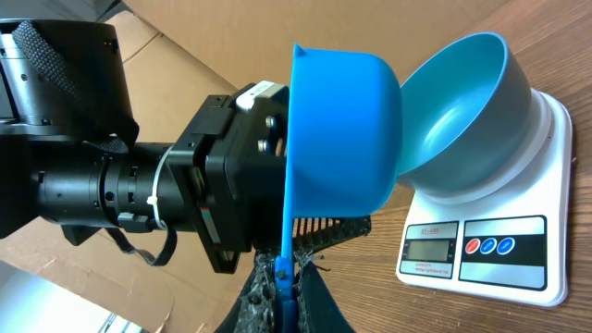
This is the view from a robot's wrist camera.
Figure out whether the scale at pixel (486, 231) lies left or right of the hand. right
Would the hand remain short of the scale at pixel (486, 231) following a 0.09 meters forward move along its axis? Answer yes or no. yes
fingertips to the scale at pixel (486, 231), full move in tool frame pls right 0.167 meters, then down 0.089 meters, then forward 0.142 meters
